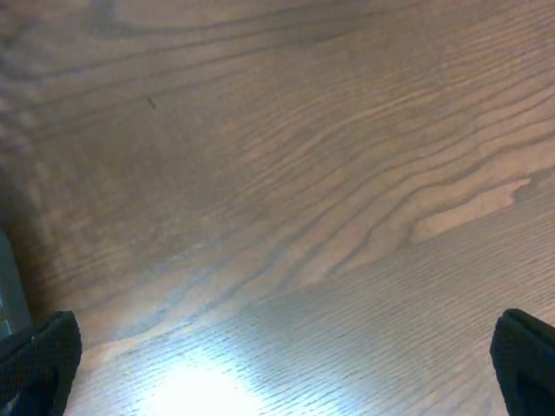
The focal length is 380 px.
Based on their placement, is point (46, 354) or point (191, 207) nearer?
point (46, 354)

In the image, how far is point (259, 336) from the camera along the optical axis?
0.32 meters

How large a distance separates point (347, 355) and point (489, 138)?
0.23 metres

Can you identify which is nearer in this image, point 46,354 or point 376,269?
point 46,354

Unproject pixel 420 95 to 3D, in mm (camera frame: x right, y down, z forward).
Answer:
(126, -100, 326)

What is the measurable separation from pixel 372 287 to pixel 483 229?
113 mm

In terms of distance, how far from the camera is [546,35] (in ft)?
1.08

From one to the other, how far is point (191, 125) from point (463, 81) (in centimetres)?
24.3

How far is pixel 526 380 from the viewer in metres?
0.08

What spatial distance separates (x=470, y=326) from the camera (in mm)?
329

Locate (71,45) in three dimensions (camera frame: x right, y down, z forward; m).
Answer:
(-0.173, -0.136, 0.317)

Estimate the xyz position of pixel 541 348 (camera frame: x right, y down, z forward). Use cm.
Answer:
(5.3, 2.8, 7.3)

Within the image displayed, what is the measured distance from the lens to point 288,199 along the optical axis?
12.74 inches

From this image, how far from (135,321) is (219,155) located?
6.21 inches

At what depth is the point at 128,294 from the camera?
1.052 feet

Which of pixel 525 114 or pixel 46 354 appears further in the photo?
pixel 525 114

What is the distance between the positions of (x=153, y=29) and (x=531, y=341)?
0.34 m

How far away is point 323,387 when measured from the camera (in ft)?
1.07

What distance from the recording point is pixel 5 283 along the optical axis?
28.3 cm

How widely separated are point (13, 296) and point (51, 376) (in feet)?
0.83

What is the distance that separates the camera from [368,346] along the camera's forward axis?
327mm
